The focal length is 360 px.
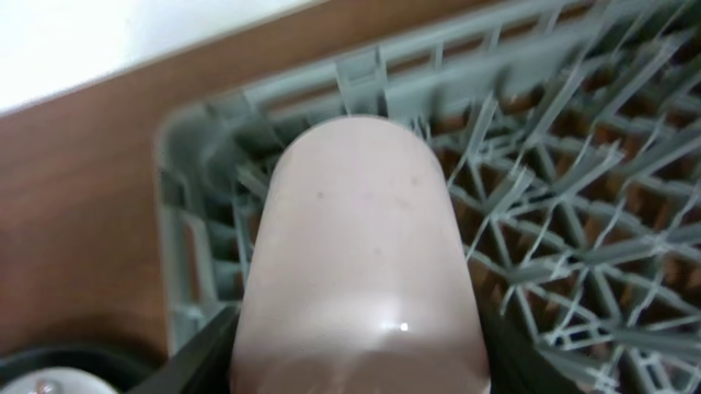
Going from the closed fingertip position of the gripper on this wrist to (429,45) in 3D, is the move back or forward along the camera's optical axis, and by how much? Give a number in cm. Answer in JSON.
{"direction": "forward", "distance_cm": 14.5}

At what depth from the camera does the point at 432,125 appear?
31.3cm

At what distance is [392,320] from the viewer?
70 mm

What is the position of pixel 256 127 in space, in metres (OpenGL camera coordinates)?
(-0.071, 0.054, -0.279)

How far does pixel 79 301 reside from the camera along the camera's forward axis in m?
0.338

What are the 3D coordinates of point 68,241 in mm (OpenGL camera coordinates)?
(-286, -46, -360)

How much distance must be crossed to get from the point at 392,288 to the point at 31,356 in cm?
38.2

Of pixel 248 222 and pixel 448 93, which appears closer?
pixel 448 93

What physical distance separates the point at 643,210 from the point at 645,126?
0.063m

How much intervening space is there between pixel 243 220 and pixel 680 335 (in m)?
0.320

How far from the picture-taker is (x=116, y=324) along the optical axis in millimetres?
323

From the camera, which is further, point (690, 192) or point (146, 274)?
point (146, 274)

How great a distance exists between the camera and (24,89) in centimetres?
40.4

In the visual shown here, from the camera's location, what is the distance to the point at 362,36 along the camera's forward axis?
0.368 m

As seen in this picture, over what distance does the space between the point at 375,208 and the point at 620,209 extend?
0.246 metres

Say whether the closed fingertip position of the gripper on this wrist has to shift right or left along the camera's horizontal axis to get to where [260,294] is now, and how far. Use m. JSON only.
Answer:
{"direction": "left", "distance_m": 0.020}

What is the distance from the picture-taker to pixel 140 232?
13.71 inches

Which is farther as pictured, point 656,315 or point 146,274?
point 146,274

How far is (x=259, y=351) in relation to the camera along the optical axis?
0.242 feet

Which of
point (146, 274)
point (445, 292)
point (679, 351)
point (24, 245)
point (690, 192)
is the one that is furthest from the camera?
point (24, 245)

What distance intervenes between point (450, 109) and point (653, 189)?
0.526 feet

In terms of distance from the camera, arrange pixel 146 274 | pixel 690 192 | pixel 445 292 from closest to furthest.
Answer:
pixel 445 292
pixel 690 192
pixel 146 274

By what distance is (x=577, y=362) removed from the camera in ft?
0.724

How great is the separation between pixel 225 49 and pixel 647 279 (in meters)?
0.433

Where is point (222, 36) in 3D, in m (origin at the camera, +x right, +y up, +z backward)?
(-0.141, 0.181, -0.400)

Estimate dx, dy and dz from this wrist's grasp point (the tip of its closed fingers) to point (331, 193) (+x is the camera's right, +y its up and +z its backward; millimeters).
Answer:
(-4, 36, 0)

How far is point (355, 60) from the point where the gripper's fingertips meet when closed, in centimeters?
19.3
